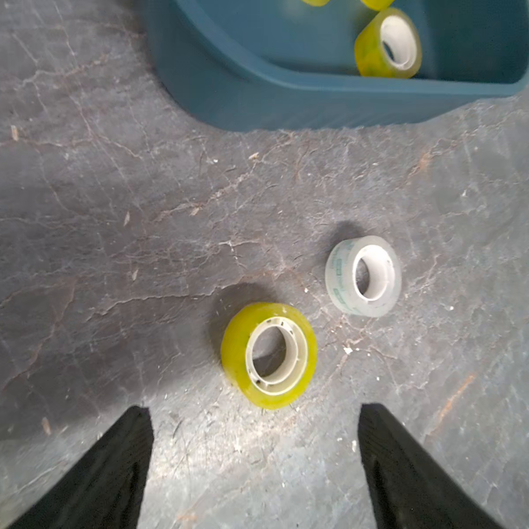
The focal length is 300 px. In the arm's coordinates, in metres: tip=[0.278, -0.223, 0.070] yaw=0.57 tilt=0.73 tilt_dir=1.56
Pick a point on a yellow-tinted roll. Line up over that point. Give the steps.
Yellow-tinted roll: pixel (269, 355)
Spot straight below the gripper: (198, 377)
Offset right in the image ~ 0.041 m
Offset up in the image ~ 0.006 m
Image right, in the arm's axes = (cos(yaw), sin(yaw)) = (cos(0.57), sin(0.57)) = (0.842, 0.540)
Image up, in the arm's axes = (-sin(yaw), cos(yaw)) = (-0.540, 0.842)
Move = offset right * image right + offset up * image up = 0.041 * (0.842, 0.540) + 0.006 * (-0.540, 0.842) = (0.031, 0.027) m
Target = tip + move = (0.278, -0.223) + (0.031, 0.027) = (0.309, -0.196) m
Distance to move = sqrt(0.031**2 + 0.027**2) = 0.041 m
Lined up to begin with (within 0.02 m)? 0.041 >= 0.02, so no
